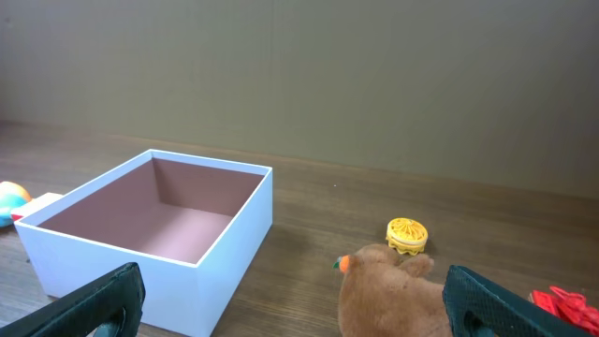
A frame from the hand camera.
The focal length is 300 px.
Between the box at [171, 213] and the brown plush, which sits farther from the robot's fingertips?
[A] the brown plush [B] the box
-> [B]
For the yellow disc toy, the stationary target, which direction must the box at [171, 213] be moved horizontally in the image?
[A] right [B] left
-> [A]
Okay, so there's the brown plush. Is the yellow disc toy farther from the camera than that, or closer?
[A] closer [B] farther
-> [B]
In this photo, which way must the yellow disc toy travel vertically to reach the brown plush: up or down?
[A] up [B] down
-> [B]
